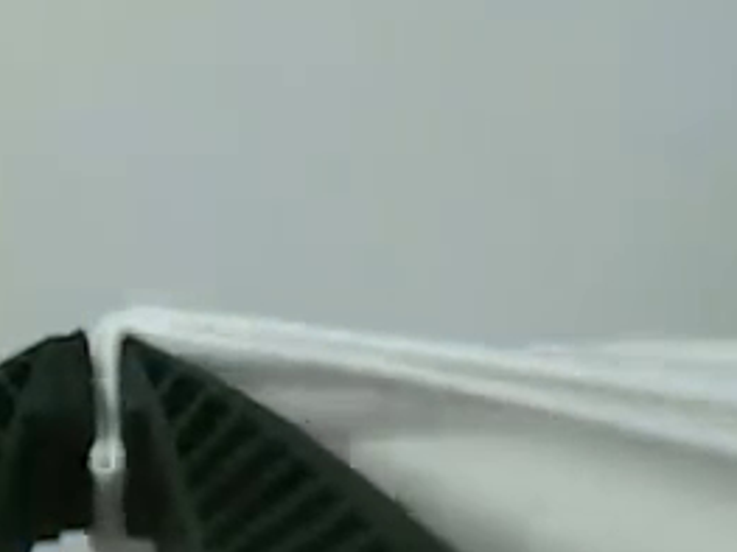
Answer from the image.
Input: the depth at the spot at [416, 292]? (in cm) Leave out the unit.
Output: 62.3
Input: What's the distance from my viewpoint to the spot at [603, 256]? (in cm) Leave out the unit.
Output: 60.9
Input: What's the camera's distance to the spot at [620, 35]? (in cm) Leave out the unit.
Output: 56.3
